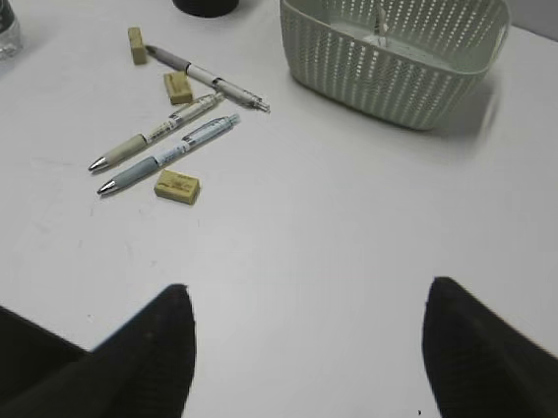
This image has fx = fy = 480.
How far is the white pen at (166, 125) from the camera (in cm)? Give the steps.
Real size ≈ 14.1 cm
Endpoints: (93, 170), (221, 93)
Size in the image = √((221 − 93)² + (170 − 93)²) = 149 px
Depth = focal length × real size ÷ size in the image = 480 × 14.1 ÷ 149 = 45.4 cm
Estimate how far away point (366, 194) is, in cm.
44.0
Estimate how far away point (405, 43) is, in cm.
55.7
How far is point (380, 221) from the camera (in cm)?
42.5
